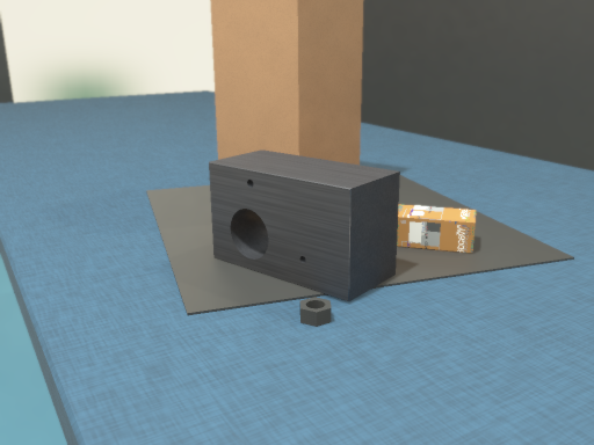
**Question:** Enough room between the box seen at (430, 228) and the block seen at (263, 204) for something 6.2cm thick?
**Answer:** nope

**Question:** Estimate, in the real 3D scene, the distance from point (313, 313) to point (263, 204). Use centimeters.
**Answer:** ~8.1cm

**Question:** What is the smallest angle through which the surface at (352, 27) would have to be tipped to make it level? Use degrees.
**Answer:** ~90 degrees

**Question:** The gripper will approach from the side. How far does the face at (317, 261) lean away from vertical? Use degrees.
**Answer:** ~0 degrees

